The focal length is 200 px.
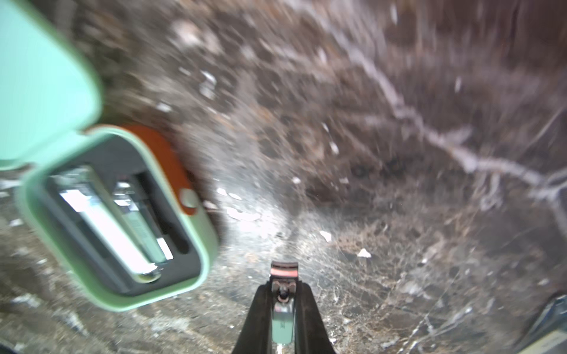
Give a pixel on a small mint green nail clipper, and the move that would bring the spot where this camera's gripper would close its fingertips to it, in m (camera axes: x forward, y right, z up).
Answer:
(283, 321), offset (-0.006, 0.000, -0.008)

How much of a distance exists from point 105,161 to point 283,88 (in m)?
0.114

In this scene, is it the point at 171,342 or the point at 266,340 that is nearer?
the point at 266,340

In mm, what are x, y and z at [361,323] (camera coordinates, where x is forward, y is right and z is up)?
(151, 61, -101)

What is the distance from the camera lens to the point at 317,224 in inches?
5.19

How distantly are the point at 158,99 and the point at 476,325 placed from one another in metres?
0.256

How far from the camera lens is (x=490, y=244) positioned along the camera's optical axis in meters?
0.123

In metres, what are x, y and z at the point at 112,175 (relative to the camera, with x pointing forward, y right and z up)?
(0.123, -0.104, 0.004)

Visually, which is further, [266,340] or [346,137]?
[346,137]

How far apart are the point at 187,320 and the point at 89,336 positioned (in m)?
0.110

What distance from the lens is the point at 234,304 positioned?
0.523 feet

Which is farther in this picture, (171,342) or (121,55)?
(171,342)

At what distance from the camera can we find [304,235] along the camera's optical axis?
0.444 feet

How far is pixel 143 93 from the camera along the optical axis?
120mm

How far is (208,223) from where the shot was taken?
0.136 metres

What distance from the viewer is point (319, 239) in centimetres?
13.5

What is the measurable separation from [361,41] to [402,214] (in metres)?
0.095

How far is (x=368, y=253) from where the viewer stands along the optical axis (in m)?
0.134
